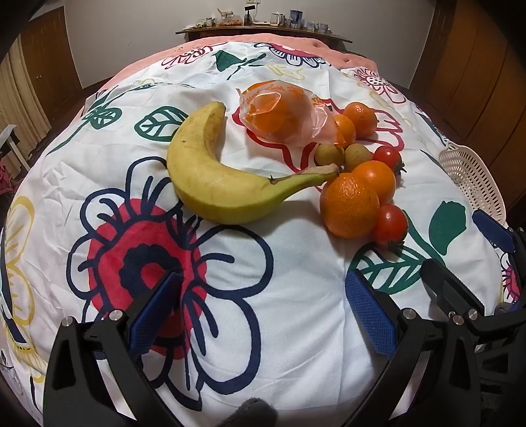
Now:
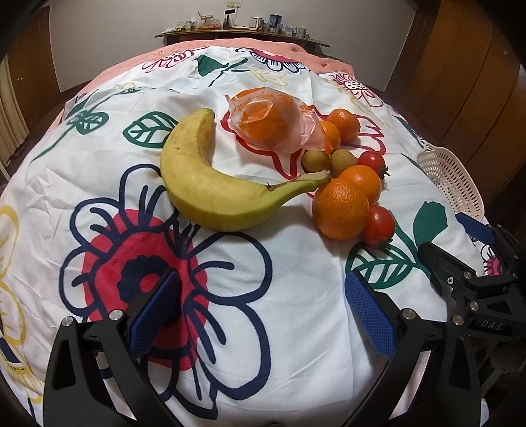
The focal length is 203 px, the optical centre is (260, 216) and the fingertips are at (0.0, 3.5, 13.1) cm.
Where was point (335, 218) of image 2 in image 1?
[340, 214]
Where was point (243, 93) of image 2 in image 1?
[254, 86]
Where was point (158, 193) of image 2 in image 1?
[162, 184]
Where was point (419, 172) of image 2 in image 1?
[439, 170]
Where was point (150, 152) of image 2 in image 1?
[158, 145]
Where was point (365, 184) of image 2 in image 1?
[377, 180]
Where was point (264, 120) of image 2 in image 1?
[272, 112]
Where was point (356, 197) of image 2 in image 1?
[363, 193]
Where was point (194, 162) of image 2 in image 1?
[199, 155]
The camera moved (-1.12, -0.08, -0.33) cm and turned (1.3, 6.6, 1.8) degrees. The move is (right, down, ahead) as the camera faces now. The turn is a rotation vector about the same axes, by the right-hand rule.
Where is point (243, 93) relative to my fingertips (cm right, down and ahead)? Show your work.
In image 1: (254, 86)
Lens distortion: large, but it mostly cancels out here
With the camera's turn undone = (254, 86) rotated by (-1.3, -6.6, -1.8) degrees = (227, 92)
Shift in x = 227 − 243 = -16 px
Pixels from centre = 227 − 260 = -33 px
Depth = (focal length × move right − pixels from centre × move ahead) ÷ shift = (203 × (-1.12) − (-33) × (-0.33)) ÷ (-16) = (-227.36 − 10.89) ÷ (-16) = -238.25 ÷ (-16) = 14.9 cm
Right of the camera ≈ -1.5 cm
Down from the camera ≈ -10.4 cm
From the fingertips = (right, down, depth) − fingertips = (-1.5, -10.4, 14.9) − (0.0, 3.5, 13.1) = (-1.5, -13.9, 1.8) cm
Between the fingers? no
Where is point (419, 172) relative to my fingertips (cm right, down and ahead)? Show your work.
In image 1: (439, 170)
Lens distortion: too large to triangulate
Depth ≈ 17.0 cm
Right of the camera ≈ 17.6 cm
Down from the camera ≈ -4.9 cm
From the fingertips = (right, down, depth) − fingertips = (17.6, -4.9, 17.0) − (0.0, 3.5, 13.1) = (17.6, -8.4, 3.9) cm
Between the fingers? no
